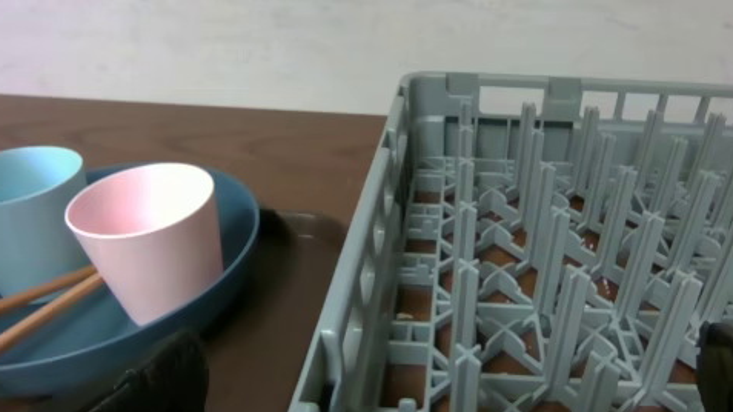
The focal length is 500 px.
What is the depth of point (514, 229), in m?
0.412
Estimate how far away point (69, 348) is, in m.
0.294
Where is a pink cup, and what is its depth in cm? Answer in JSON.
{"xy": [143, 214], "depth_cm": 31.0}
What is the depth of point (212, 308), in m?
0.298
